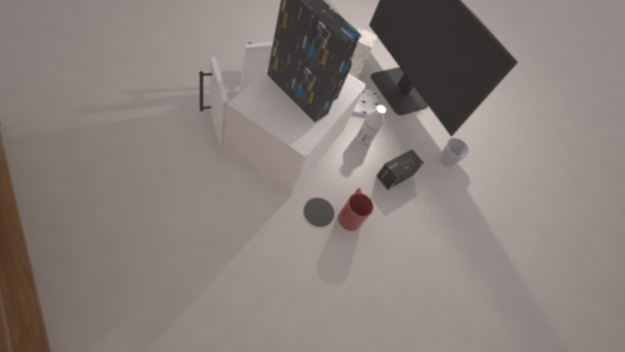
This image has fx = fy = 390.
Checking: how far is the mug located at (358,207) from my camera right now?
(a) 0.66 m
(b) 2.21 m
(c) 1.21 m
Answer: c
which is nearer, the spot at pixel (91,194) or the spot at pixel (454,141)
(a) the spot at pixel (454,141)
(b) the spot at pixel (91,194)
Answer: b
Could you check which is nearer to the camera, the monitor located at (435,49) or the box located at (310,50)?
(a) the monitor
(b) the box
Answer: b
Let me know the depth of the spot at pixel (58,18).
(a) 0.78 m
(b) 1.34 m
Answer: b
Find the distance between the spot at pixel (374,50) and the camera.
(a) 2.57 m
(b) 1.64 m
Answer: b
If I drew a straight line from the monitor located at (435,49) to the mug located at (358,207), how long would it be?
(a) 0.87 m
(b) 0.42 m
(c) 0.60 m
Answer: c
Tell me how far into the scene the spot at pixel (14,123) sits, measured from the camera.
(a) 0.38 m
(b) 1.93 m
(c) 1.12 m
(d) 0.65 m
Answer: c
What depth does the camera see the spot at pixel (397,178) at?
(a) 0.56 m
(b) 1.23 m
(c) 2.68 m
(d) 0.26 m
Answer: b
